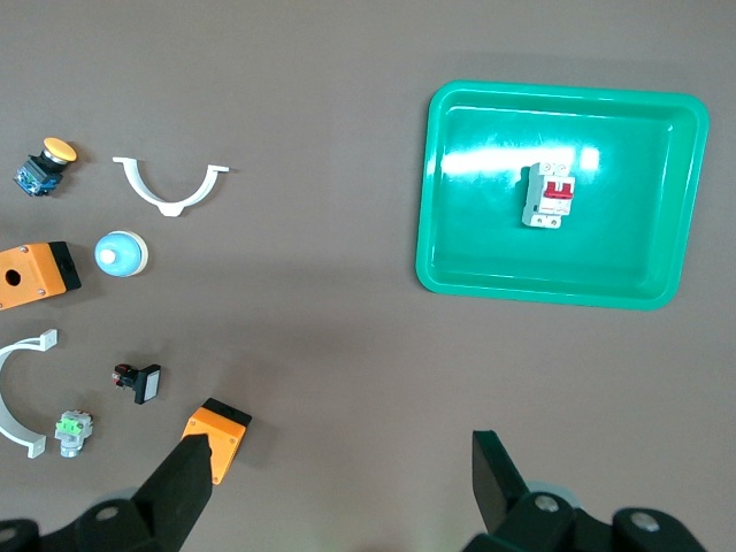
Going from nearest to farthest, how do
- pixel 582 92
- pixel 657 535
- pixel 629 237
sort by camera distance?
pixel 657 535 < pixel 582 92 < pixel 629 237

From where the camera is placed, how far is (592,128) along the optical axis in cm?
56.0

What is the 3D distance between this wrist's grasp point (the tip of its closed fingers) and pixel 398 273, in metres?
0.449

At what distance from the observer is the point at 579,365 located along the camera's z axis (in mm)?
609

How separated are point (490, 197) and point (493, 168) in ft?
0.121

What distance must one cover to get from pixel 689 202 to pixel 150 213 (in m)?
0.702

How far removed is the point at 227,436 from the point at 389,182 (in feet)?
1.319

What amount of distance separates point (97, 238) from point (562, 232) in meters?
0.642

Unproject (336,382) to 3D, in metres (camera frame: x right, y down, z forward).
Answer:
(-0.049, 0.149, 0.637)

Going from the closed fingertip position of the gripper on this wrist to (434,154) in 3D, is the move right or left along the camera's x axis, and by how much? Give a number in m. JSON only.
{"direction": "right", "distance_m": 0.090}

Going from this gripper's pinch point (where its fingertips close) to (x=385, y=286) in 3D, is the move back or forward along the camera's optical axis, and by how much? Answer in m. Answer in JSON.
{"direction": "forward", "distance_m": 0.446}

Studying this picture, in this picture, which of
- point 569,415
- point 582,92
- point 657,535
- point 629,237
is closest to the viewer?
point 657,535

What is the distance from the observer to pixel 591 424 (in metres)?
0.622

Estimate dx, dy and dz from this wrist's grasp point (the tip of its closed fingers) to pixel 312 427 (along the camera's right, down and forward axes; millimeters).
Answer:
(-75, 159, 487)

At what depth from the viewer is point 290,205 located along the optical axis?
601 mm

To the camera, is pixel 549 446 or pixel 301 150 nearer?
pixel 301 150

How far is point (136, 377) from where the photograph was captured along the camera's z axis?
62.6 cm

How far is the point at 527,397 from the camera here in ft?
2.039

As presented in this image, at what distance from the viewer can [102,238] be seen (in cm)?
59.3

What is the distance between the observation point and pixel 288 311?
0.624m

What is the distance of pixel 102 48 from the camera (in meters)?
0.584

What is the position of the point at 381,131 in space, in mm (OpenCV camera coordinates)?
(14, -190, 578)

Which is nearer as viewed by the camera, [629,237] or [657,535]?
[657,535]

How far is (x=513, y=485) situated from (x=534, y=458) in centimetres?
59.4

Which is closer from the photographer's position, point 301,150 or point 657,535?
point 657,535

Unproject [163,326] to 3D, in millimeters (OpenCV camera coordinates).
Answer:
(-299, 70, 640)

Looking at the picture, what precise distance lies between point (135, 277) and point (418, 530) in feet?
1.837
